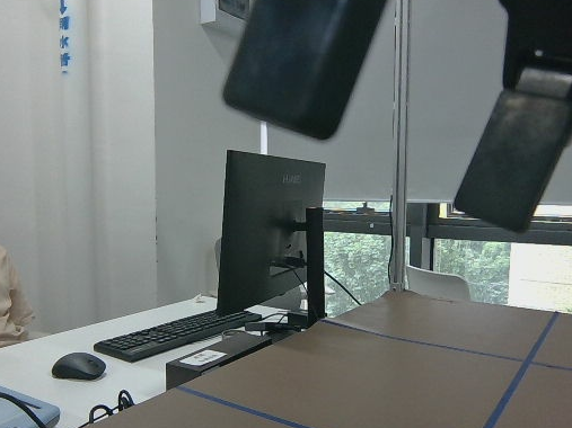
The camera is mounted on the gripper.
From where the camera is, is pixel (407, 139) the more distant one compared to pixel (97, 47)? (yes/no)
No

I wonder if pixel (11, 322) is further away from the camera than pixel (64, 241). (yes/no)
No

Say the depth of pixel (299, 203). (in meters) A rough figure will do. Digits only.
1.3

Say the depth of pixel (62, 127). (in meters) A rough figure will do. Digits only.
2.3

Is distance camera to pixel (71, 215) smaller than 1.3 meters? (yes/no)
No

Estimate how far pixel (64, 241) lies from pixel (407, 139) in the physical scene. (in meters) A rough figure will do. Digits only.
1.7

